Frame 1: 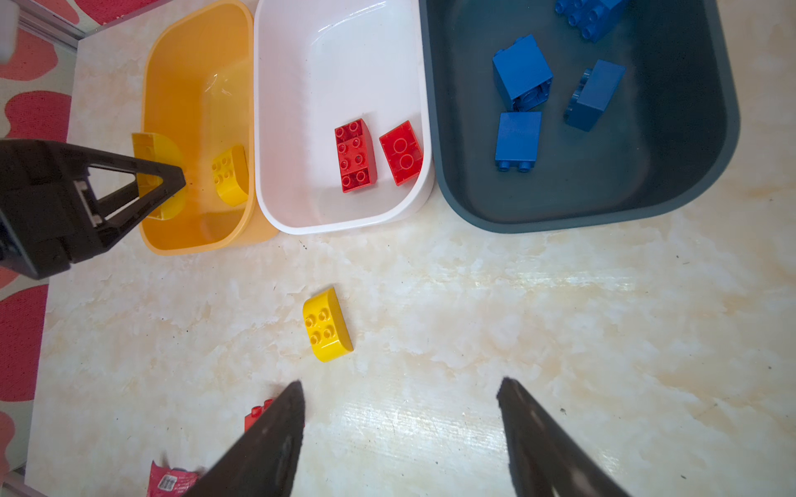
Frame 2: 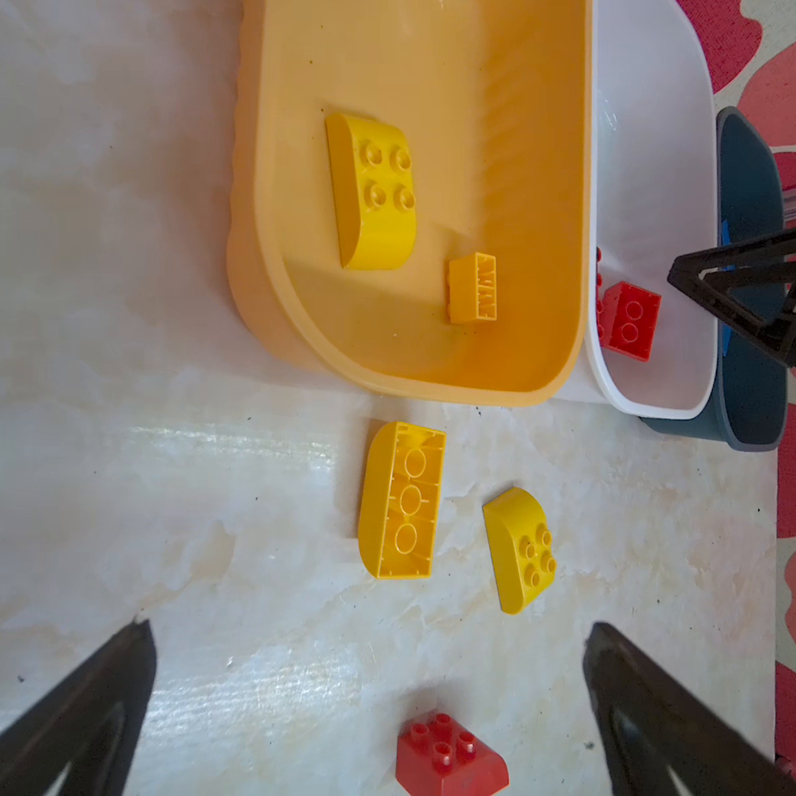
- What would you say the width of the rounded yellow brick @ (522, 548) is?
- 3.6cm
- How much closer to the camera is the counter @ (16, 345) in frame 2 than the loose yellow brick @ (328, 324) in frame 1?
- 12.7cm
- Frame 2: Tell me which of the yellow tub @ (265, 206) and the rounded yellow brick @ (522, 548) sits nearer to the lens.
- the yellow tub
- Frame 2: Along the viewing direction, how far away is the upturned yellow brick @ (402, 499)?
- 20.9cm
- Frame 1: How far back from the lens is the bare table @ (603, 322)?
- 21.3cm
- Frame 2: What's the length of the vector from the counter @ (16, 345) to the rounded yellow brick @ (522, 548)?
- 24.7cm
